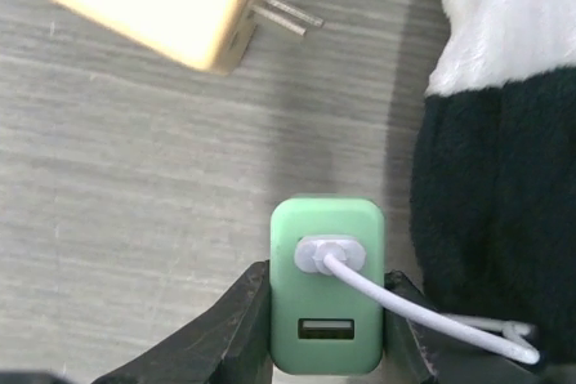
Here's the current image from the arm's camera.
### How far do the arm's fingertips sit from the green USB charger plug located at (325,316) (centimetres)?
2.8

